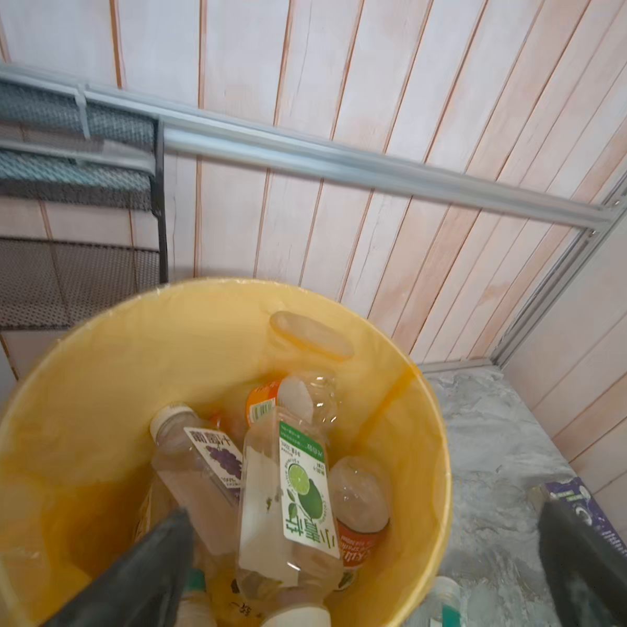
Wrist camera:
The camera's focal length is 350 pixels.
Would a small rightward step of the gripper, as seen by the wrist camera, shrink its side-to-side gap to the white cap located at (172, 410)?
No

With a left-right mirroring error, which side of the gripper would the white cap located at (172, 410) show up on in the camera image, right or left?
Right

